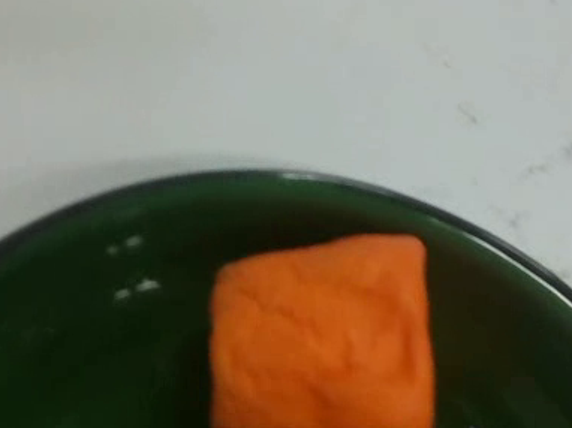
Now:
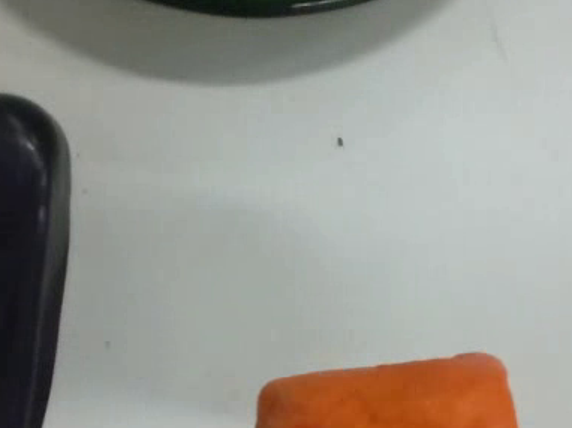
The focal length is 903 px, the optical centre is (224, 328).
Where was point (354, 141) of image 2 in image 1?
out of view
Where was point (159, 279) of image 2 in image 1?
out of view
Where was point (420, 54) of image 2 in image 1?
out of view
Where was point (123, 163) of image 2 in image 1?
out of view
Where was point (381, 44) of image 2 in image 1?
out of view
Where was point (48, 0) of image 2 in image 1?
out of view
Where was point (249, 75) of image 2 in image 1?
out of view
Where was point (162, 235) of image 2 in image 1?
out of view
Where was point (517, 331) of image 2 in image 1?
out of view
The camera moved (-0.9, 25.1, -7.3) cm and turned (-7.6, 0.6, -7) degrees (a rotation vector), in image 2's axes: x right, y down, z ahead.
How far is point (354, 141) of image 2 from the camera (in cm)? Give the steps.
Match in image 1: out of view, so can't triangulate
Estimated depth ≈ 28.4 cm
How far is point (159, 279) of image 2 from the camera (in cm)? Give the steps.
Match in image 1: out of view, so can't triangulate
Estimated depth ≈ 27.7 cm
